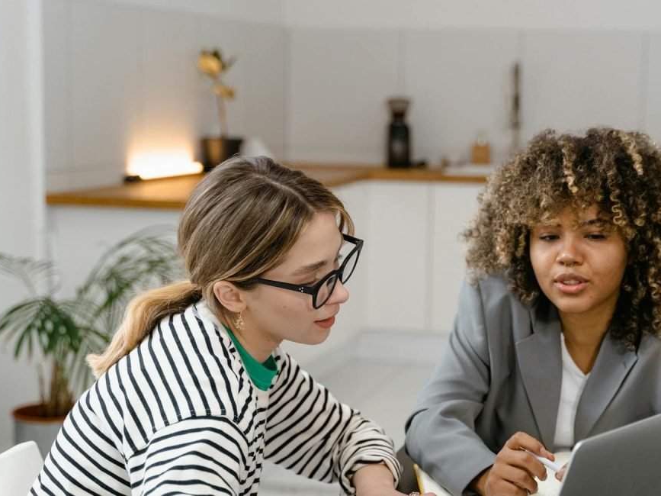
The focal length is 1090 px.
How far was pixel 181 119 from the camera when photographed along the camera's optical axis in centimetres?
439

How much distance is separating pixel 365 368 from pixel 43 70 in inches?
79.5

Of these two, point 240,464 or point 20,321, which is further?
point 20,321

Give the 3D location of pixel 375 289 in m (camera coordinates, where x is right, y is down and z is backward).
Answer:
(0.20, 0.19, -4.84)

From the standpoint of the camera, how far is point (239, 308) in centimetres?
127

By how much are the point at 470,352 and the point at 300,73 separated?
391cm

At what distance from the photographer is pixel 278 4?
5371 mm

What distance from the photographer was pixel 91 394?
1.26 metres

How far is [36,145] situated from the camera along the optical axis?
11.6ft

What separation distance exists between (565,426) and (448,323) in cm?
316

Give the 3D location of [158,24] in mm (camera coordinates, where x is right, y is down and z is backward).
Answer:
(-649, -849, -4161)

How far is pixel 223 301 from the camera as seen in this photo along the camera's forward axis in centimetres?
127

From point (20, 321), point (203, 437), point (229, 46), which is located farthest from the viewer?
point (229, 46)

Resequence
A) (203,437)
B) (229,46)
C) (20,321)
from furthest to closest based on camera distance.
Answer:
1. (229,46)
2. (20,321)
3. (203,437)

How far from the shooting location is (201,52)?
4.47m

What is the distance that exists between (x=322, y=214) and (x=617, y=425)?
0.63 m

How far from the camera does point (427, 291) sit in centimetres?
478

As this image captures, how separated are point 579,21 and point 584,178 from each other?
3.67m

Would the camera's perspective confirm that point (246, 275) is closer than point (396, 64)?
Yes

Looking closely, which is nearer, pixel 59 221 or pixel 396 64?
pixel 59 221

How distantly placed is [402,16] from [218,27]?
3.39 ft

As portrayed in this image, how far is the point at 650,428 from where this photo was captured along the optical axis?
3.37ft

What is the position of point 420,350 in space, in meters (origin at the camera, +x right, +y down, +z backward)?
(0.41, 0.47, -4.93)
